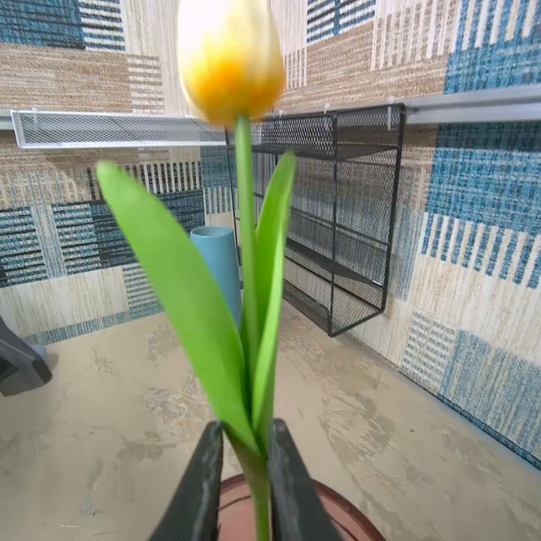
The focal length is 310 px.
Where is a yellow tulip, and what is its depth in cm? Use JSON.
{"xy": [231, 62], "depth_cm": 8.3}
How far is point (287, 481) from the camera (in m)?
0.069
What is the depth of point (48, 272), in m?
0.637
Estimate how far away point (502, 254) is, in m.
0.382
